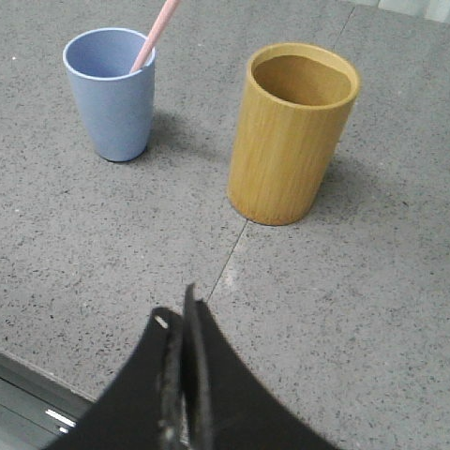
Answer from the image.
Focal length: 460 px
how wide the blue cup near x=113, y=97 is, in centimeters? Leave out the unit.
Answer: 6.8
